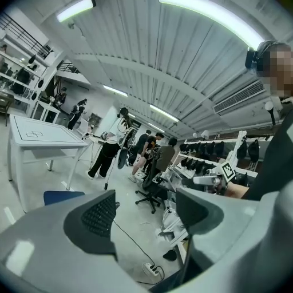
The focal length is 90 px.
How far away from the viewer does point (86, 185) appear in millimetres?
1242

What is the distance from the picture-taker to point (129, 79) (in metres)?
2.524

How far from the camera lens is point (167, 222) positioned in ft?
3.399

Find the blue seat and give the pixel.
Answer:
(63, 196)

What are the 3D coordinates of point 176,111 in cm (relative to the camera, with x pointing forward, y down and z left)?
(314.4, -135.3, -117.6)

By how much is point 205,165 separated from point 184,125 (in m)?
2.816

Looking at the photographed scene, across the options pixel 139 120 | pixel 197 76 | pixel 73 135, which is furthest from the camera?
pixel 139 120

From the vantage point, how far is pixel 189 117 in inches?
118.29

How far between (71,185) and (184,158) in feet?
8.473

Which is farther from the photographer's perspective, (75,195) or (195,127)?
(195,127)

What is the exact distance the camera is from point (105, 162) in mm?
1627

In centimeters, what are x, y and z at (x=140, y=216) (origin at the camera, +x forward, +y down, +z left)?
(123.1, 121.5, 9.7)

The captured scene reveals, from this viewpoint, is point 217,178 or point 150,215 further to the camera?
point 150,215

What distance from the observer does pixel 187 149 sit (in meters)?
2.208

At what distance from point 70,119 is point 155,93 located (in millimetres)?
3892

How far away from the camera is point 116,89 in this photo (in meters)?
2.894

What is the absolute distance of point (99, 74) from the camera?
2.724 metres

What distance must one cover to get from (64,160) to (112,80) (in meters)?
3.473
